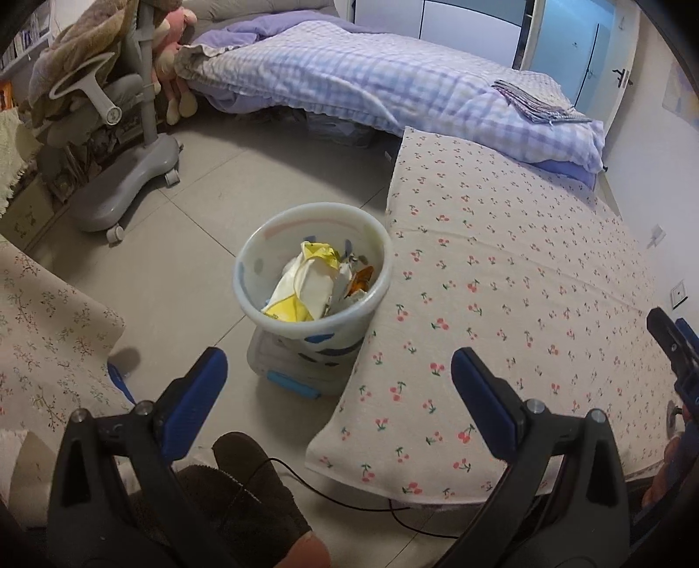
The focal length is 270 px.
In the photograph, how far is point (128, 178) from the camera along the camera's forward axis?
2.414ft

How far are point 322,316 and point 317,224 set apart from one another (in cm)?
14.4

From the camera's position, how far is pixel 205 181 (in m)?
0.871

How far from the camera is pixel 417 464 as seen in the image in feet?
0.567

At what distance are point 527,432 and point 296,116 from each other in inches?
52.37

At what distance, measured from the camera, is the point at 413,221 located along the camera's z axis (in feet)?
1.095

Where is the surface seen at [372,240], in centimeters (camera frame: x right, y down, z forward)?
(4.2, -4.4, 33.2)

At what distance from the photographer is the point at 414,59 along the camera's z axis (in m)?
0.546

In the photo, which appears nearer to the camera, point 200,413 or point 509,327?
point 200,413

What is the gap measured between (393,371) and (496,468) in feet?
0.462

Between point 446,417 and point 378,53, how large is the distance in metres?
0.866

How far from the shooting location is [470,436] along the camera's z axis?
0.181 m

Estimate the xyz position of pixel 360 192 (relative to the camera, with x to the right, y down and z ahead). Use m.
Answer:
(0.068, -0.267, 0.844)

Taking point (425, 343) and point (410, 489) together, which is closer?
point (410, 489)

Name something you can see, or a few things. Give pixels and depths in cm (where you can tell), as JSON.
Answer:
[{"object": "thin black cable", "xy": [362, 509]}, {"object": "trash", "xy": [315, 283], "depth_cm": 30.0}]

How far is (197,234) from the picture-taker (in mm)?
723

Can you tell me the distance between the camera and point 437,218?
337 mm

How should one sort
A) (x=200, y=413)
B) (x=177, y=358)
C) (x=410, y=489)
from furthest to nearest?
1. (x=177, y=358)
2. (x=410, y=489)
3. (x=200, y=413)
